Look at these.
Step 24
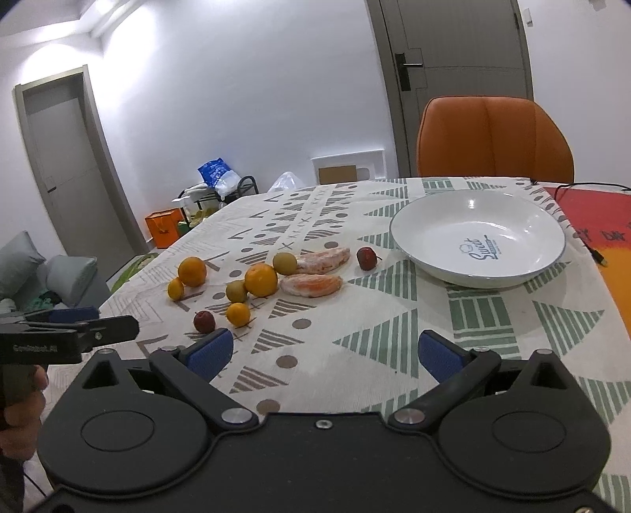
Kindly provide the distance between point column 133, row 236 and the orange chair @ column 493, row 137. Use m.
2.98 metres

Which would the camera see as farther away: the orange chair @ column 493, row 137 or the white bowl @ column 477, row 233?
the orange chair

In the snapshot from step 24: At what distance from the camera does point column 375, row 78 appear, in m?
1.45 metres

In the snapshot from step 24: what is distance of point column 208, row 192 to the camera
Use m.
2.03 metres

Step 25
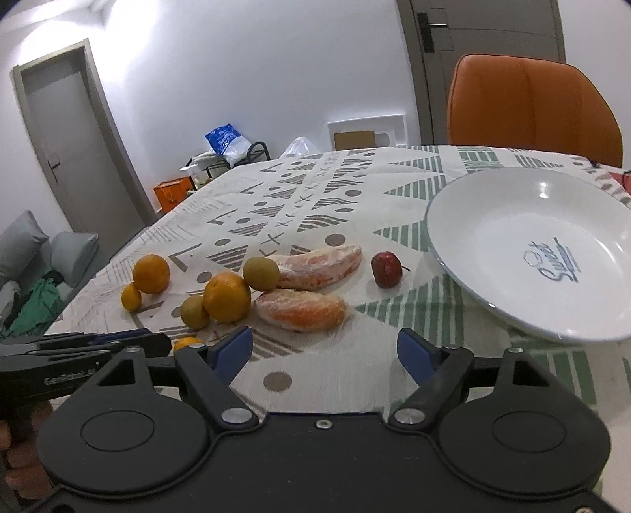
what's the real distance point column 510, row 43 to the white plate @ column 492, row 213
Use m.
1.51 metres

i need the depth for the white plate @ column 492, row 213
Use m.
0.23 metres

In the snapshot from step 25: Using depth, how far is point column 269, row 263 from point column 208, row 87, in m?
2.08 metres

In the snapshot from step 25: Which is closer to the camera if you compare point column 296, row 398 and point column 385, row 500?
point column 385, row 500

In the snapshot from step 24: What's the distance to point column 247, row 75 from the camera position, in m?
1.62 metres

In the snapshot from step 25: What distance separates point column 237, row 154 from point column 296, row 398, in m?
1.86 metres

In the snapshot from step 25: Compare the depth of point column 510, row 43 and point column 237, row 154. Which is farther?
point column 237, row 154

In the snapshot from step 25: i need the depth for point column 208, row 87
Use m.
1.70 metres

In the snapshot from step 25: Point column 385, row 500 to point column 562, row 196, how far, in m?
0.29 metres

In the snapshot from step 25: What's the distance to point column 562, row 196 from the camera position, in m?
0.21 metres

